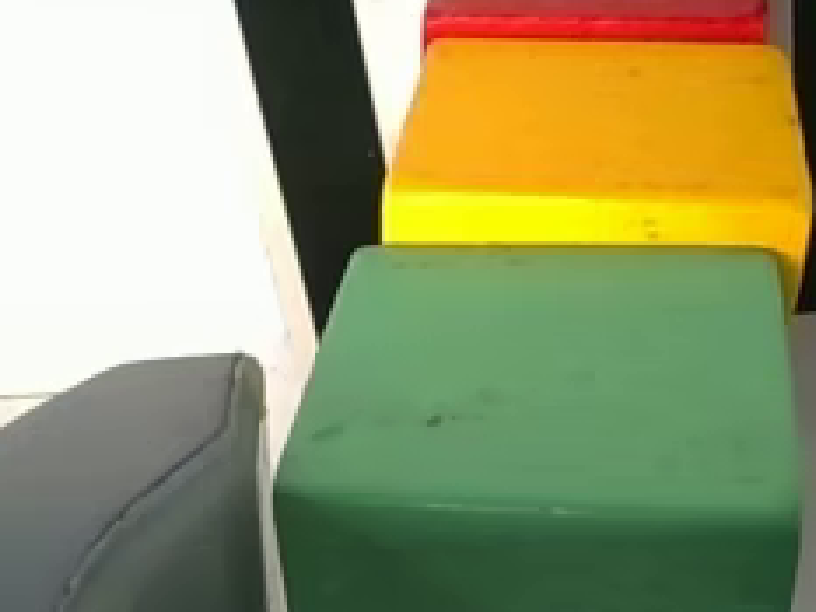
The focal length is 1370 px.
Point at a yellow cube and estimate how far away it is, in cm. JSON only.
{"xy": [534, 145], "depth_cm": 14.0}
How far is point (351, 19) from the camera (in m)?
0.205
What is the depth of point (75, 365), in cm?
25.9
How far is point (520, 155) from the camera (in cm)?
13.8
